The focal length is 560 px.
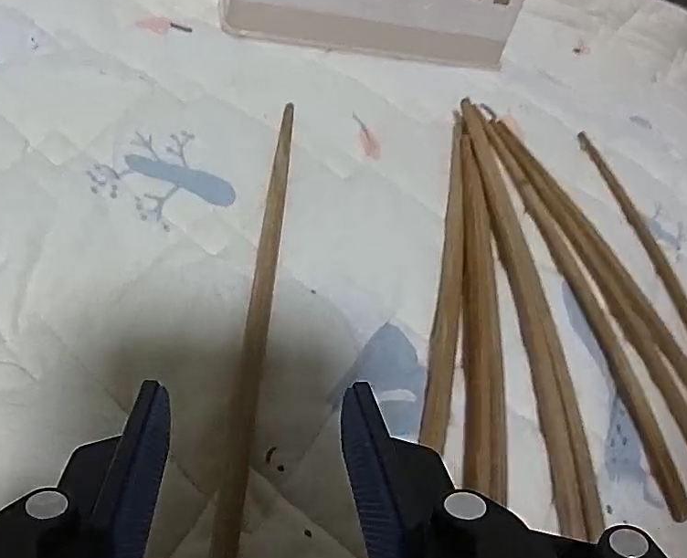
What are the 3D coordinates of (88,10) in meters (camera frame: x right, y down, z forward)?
(-0.145, -0.158, 0.278)

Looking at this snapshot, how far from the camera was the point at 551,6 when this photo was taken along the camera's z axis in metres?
0.440

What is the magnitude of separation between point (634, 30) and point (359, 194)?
0.435 metres

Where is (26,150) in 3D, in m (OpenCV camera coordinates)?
(-0.129, -0.053, 0.200)

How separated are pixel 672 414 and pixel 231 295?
18.3 centimetres

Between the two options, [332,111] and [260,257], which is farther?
[332,111]

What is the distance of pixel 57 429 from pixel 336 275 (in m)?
0.110

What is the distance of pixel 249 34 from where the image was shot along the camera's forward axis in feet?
1.001

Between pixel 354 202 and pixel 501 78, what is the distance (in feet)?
0.628

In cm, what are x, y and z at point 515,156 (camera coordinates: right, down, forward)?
(9.2, -6.3, 28.3)

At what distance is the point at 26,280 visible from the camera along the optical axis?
0.164m

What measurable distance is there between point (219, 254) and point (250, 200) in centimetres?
3.2

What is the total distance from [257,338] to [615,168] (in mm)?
260

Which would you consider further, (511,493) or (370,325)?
(370,325)

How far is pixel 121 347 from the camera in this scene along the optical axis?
16.0 cm

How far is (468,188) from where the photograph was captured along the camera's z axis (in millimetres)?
250

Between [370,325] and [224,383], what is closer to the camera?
[224,383]

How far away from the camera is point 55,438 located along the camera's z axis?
135 mm

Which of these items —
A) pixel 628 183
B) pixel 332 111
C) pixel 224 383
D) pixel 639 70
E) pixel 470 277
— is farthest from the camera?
pixel 639 70

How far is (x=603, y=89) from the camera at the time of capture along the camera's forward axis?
40.6 centimetres

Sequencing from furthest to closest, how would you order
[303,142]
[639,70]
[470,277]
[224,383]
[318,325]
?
[639,70]
[303,142]
[470,277]
[318,325]
[224,383]

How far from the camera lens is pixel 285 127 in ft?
0.825

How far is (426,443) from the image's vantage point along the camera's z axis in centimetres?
16.7
